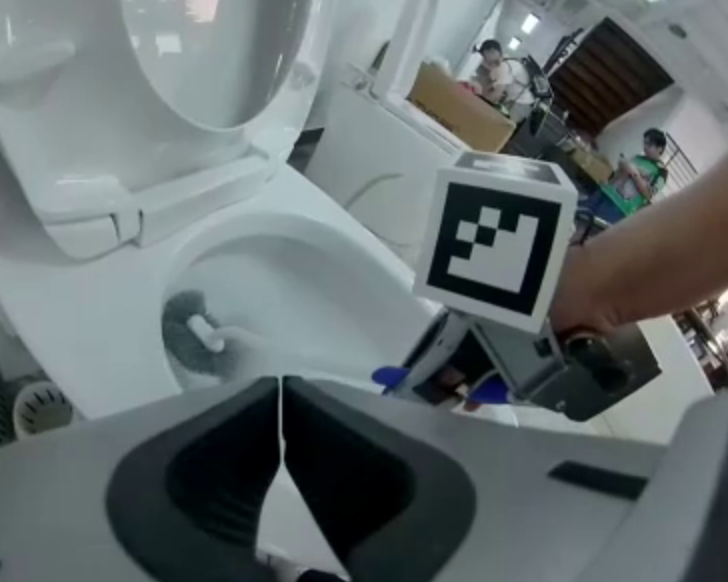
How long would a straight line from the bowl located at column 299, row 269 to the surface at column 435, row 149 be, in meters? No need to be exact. 0.80 m
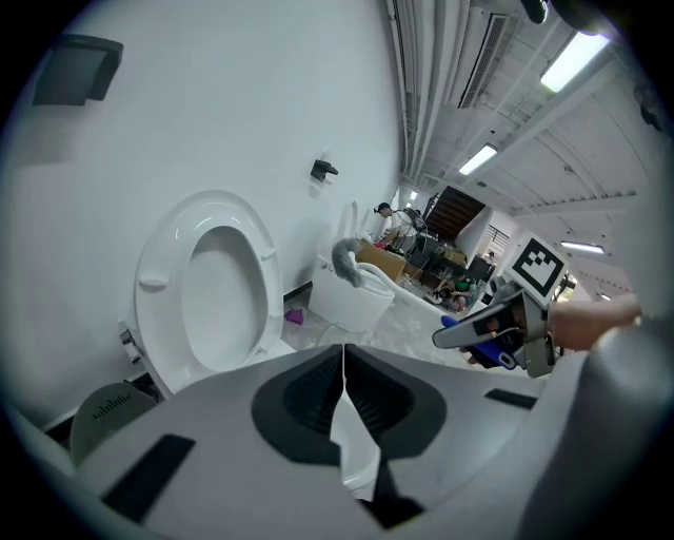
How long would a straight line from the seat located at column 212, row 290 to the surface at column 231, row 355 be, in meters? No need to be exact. 0.18 m
